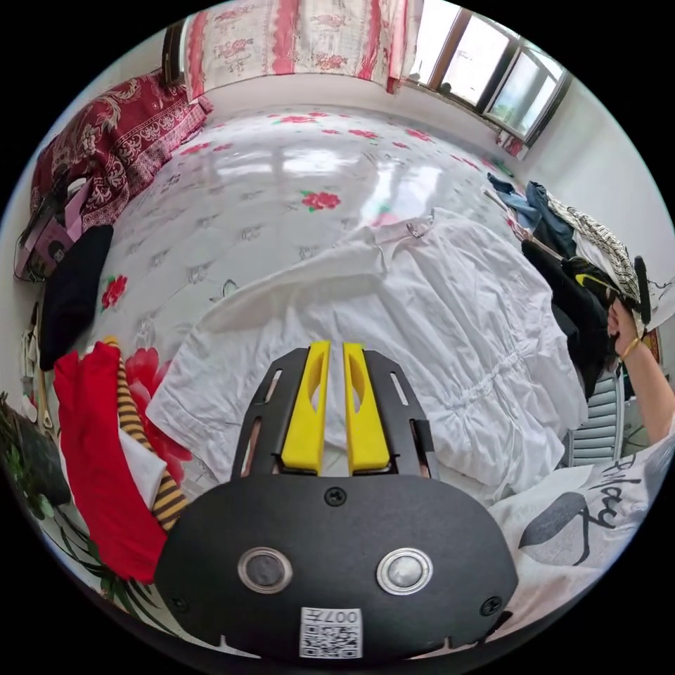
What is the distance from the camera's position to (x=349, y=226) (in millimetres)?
341

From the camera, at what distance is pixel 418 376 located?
263mm

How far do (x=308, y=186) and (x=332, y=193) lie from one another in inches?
2.40

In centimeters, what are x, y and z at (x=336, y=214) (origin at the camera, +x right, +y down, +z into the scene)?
(-0.7, -26.0, 34.9)

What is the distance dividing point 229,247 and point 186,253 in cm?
8.9

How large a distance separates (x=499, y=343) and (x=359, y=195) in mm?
442

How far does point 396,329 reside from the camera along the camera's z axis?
0.282 m

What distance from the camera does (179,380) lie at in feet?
0.688

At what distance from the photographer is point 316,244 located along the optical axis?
314mm

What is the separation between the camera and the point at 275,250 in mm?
298

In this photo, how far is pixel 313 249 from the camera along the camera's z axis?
30.9 centimetres

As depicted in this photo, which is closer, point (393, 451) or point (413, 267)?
point (393, 451)

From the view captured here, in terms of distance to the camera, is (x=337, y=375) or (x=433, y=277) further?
(x=433, y=277)

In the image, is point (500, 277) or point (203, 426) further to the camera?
point (500, 277)

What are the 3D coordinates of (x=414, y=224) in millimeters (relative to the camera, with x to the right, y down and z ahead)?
(166, -265, 377)

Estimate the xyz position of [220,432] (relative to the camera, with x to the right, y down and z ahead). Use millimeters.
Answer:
(-147, 109, 203)

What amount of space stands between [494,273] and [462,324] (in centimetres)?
22.2

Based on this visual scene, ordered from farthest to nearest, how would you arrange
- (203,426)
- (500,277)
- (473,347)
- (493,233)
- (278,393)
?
(493,233) > (500,277) > (473,347) > (203,426) > (278,393)

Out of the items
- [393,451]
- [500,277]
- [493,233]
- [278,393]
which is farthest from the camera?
[493,233]

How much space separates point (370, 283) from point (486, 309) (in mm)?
250

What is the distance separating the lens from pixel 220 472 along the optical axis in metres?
0.187

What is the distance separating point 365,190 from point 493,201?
0.665 metres

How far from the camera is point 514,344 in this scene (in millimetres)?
315
